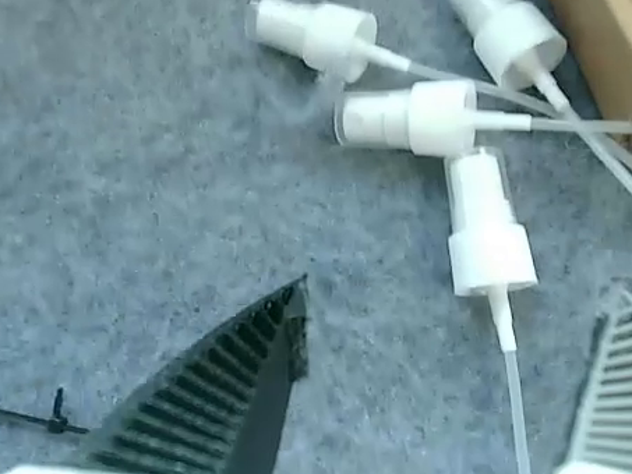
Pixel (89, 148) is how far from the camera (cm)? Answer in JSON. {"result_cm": 23.1}
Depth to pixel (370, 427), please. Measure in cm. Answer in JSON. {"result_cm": 18.9}
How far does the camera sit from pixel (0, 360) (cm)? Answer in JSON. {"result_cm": 22.1}
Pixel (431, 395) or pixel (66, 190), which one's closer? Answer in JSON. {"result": "pixel (431, 395)"}
